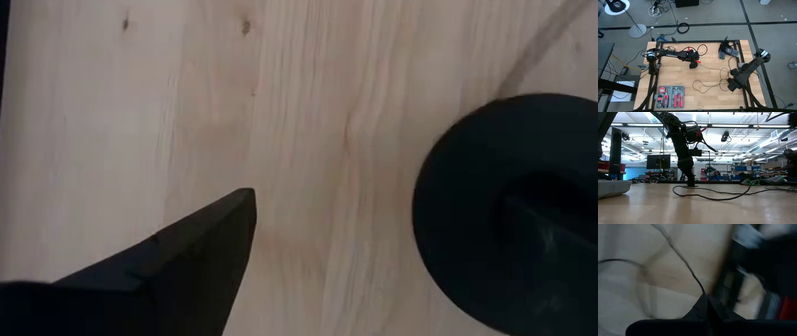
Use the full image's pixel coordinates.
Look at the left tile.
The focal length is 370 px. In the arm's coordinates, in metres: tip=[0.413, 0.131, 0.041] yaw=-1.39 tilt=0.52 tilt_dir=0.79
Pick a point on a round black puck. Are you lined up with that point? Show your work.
Round black puck: pixel (570, 150)
Going straight down, the gripper lands at: (401, 196)
Offset right in the picture ≈ 0.056 m
Offset up in the picture ≈ 0.016 m
Picture right, in the arm's axes = (cos(yaw), sin(yaw)) = (cos(-1.39), sin(-1.39)) = (0.180, -0.984)
Picture up, in the arm's axes = (-sin(yaw), cos(yaw)) = (0.984, 0.180)
Move = offset right × picture right + offset up × picture up = 0.056 × (0.180, -0.984) + 0.016 × (0.984, 0.180) = (0.026, -0.052) m
New position = tip + move = (0.413, 0.131) + (0.026, -0.052) = (0.439, 0.079) m
Length of the move = √(0.026² + (-0.052)²) = 0.058 m
Lined up (within 0.02 m)? 0.058 ≥ 0.02, so no
